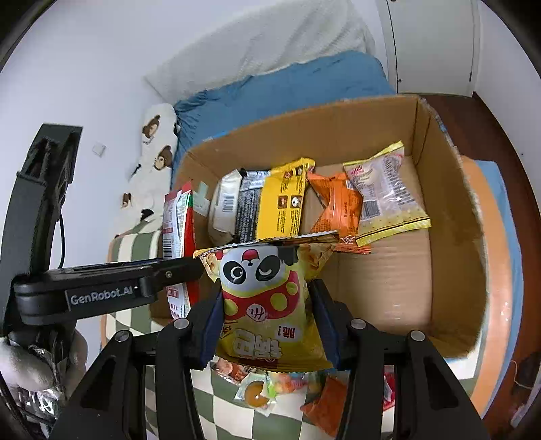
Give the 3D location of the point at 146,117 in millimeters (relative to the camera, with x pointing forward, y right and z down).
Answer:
(1123, -863, -799)

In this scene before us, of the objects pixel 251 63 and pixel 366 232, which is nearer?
pixel 366 232

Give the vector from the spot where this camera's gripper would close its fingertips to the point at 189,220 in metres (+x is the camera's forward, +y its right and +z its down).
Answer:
(0.035, -0.067, -0.045)

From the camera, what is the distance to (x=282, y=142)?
257 millimetres

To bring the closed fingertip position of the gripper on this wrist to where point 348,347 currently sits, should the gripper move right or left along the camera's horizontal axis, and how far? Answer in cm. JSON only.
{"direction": "right", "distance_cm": 2.8}

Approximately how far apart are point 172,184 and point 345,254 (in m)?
1.078

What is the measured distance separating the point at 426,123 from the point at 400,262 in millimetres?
162

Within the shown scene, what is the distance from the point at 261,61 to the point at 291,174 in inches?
50.55

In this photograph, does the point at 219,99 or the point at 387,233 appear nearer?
the point at 387,233

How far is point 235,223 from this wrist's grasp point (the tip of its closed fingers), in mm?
171

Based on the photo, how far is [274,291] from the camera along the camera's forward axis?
0.095m

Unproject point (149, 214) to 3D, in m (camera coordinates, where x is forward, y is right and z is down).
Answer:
(0.978, -0.632, -0.087)

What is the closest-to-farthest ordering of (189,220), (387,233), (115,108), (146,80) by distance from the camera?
(189,220), (387,233), (115,108), (146,80)

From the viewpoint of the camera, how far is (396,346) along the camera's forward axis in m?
0.060

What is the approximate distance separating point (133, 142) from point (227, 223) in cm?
132.2

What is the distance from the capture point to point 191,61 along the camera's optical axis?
102.9cm

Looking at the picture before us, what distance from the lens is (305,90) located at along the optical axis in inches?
34.84

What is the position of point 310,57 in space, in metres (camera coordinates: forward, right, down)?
(0.969, 0.269, -1.103)

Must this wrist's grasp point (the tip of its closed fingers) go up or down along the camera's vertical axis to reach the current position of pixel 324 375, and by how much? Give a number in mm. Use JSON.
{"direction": "down", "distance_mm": 138}

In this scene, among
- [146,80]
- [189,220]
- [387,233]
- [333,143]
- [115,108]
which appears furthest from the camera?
[146,80]

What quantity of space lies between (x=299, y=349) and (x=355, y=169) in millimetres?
208

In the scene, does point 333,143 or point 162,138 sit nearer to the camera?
point 333,143

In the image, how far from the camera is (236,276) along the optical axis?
0.098 m

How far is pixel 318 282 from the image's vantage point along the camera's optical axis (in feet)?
0.340

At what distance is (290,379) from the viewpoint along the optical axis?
0.208m

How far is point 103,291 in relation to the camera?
0.074 m

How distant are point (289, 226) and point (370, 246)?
0.101 metres
